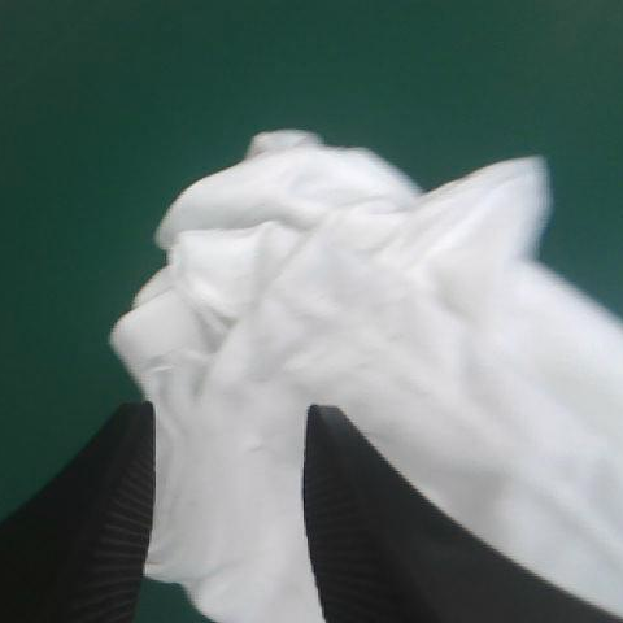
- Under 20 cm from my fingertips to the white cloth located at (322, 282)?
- yes
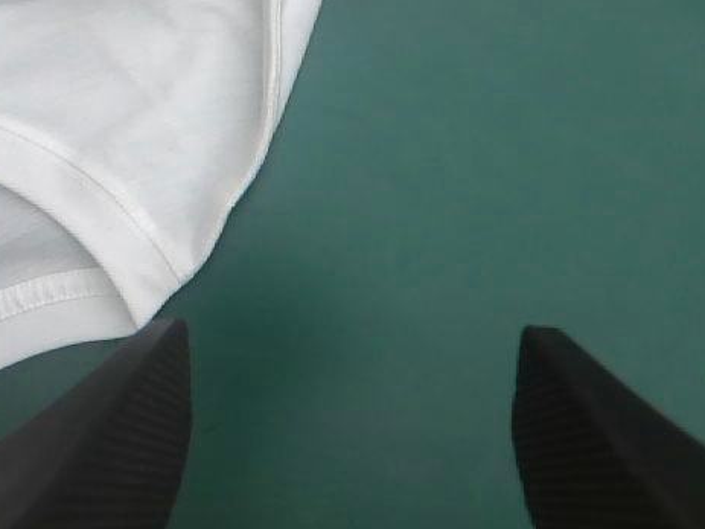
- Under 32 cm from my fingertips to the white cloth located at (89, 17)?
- yes
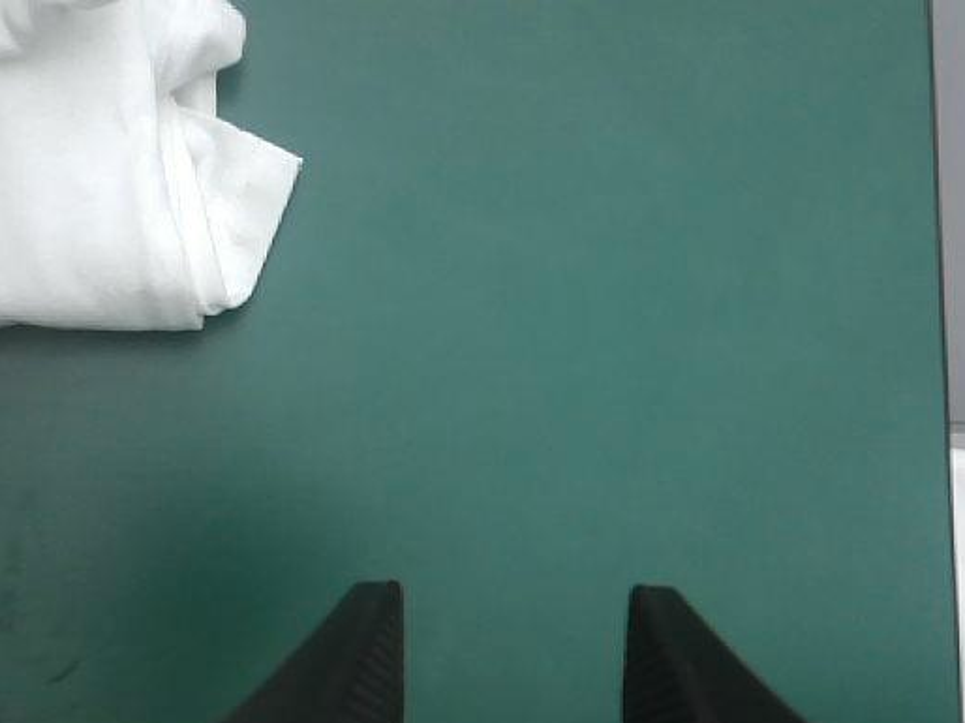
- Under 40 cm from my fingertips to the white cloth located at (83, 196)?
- yes
